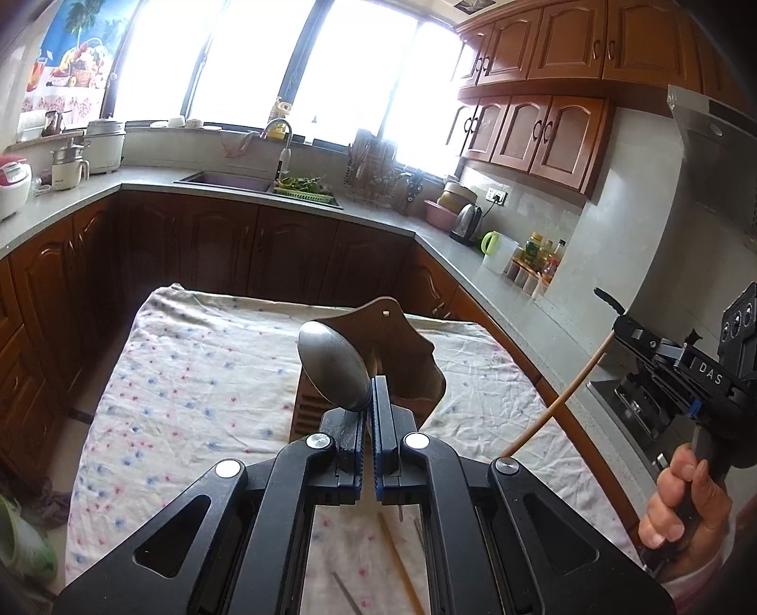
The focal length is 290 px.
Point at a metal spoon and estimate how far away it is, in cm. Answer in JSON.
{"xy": [334, 369], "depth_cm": 9.4}
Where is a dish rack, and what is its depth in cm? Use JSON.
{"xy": [374, 175], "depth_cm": 147.7}
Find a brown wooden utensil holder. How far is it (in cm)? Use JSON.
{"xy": [402, 350], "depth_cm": 32.4}
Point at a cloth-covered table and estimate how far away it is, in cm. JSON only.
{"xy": [199, 379], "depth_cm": 34.4}
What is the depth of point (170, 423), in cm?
27.1
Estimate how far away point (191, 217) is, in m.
1.05
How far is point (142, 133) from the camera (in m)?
1.15
